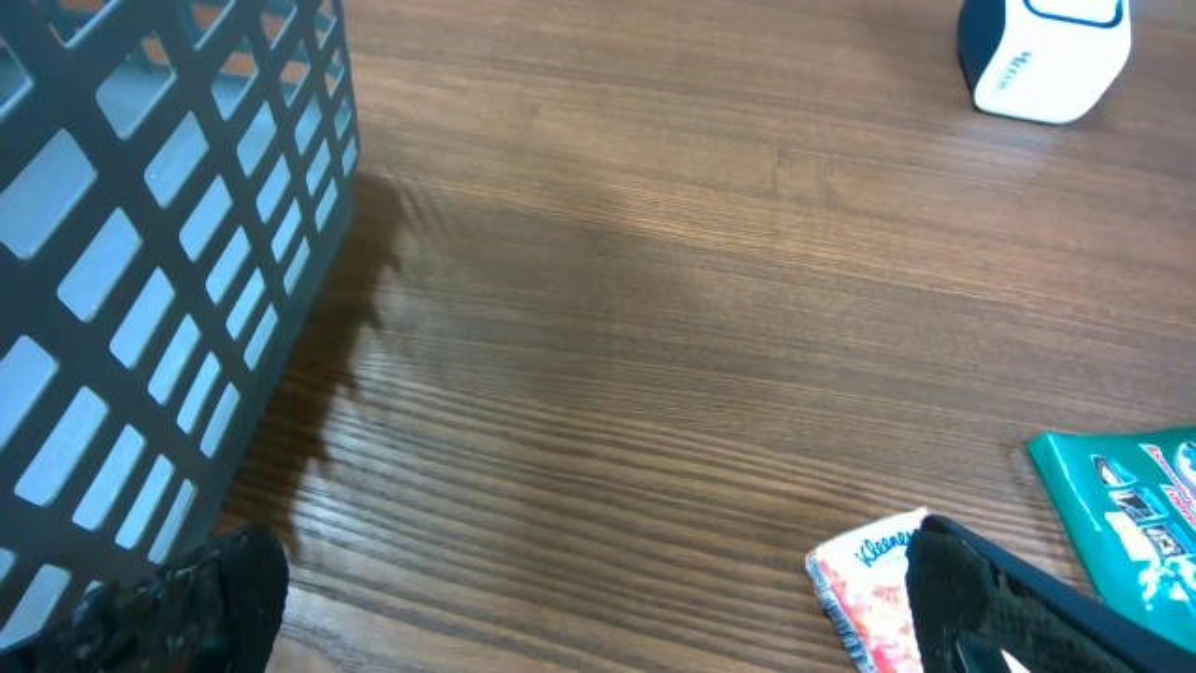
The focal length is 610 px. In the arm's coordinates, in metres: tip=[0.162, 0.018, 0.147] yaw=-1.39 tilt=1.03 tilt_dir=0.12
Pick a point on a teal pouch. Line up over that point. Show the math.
Teal pouch: pixel (1118, 477)
Going straight down, the gripper lands at: (554, 655)
Gap right in the picture ≈ 0.259 m
Gap up in the picture ≈ 0.076 m
Picture right, in the arm's axes = (cos(yaw), sin(yaw)) = (cos(-1.39), sin(-1.39)) = (0.180, -0.984)
Picture up, in the arm's axes = (-sin(yaw), cos(yaw)) = (0.984, 0.180)
Move = gap right × picture right + gap up × picture up = 0.259 × (0.180, -0.984) + 0.076 × (0.984, 0.180) = (0.121, -0.241) m
Goal = tip + move = (0.162, 0.018) + (0.121, -0.241) = (0.283, -0.223) m
Distance to move = √(0.121² + (-0.241)²) = 0.270 m
Lined up to begin with (within 0.02 m)? 0.270 ≥ 0.02, so no
